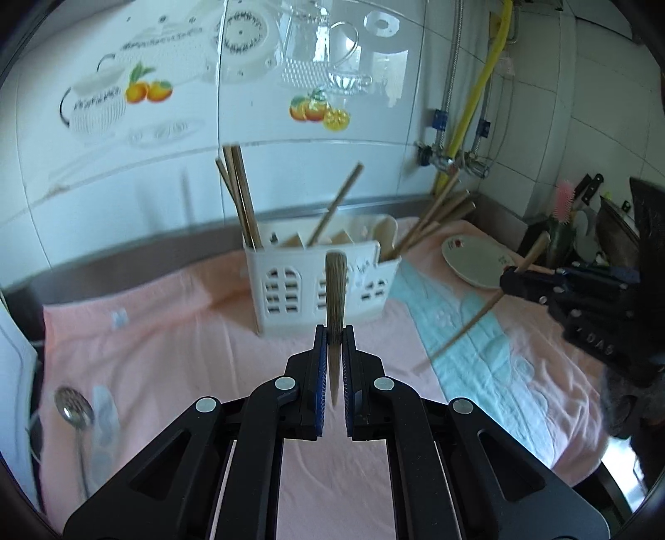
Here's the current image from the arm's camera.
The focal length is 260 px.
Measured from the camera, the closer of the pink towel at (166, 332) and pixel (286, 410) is pixel (286, 410).
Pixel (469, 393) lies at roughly 282 millimetres from the camera.
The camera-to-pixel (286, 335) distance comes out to 338 millimetres.
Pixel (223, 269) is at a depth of 351 millimetres.
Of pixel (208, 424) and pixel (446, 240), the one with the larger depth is pixel (446, 240).
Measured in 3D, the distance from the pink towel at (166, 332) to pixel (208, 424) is 333 millimetres.
